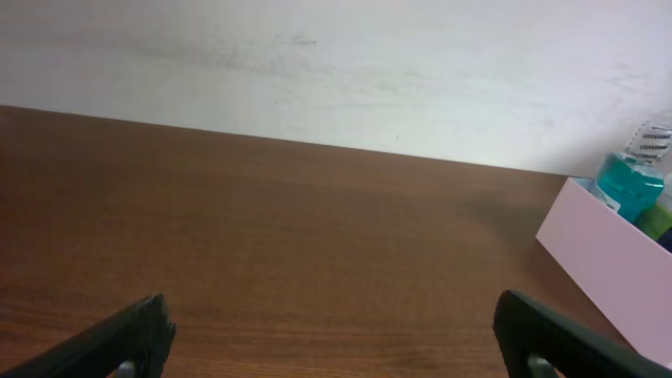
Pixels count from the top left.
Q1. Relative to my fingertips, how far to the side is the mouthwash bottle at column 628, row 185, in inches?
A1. right by 11.8

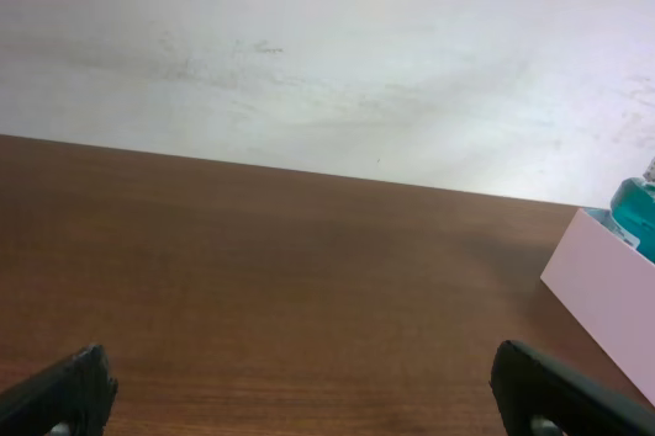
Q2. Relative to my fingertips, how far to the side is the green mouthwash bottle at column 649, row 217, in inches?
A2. right by 11.8

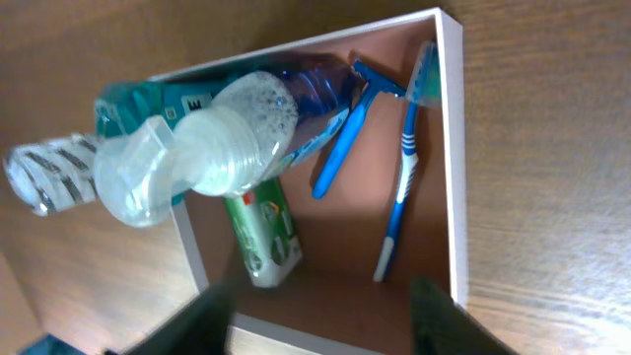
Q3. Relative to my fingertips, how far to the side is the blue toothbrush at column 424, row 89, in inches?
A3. right by 2.8

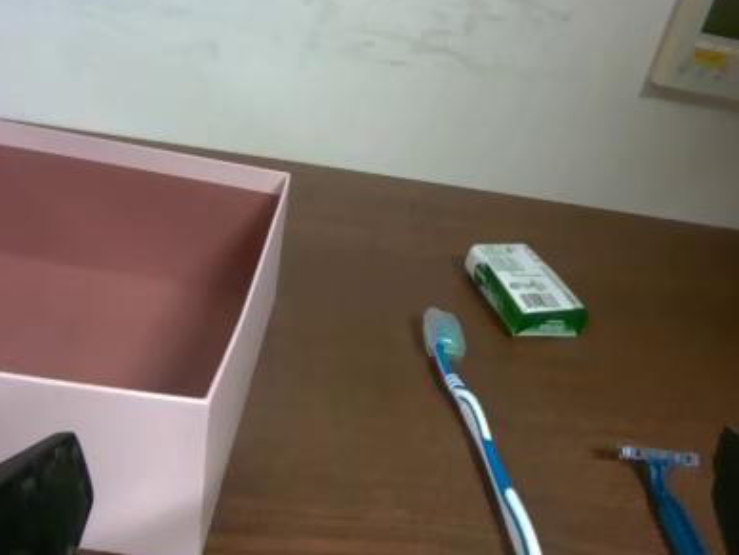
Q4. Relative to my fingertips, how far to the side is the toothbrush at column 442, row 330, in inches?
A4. right by 1.4

